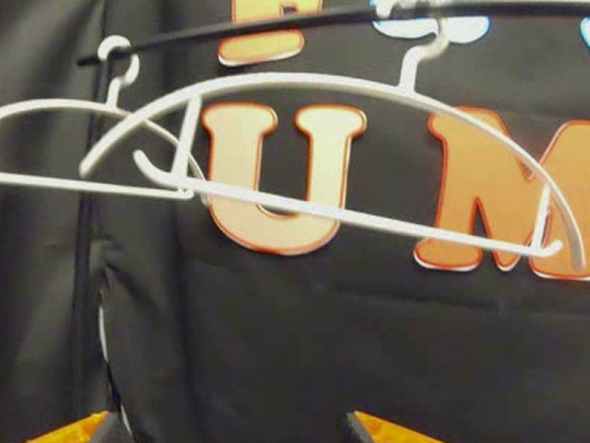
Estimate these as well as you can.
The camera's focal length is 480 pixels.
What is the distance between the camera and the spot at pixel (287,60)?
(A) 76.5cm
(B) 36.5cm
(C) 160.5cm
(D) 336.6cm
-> B
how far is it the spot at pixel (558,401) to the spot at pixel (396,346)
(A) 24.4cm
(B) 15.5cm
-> B
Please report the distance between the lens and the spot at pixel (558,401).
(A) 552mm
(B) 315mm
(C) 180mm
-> B
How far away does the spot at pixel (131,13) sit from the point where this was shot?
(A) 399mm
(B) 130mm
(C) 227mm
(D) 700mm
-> A
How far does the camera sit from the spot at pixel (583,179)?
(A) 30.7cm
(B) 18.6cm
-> A
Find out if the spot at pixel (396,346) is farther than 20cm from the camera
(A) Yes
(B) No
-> A
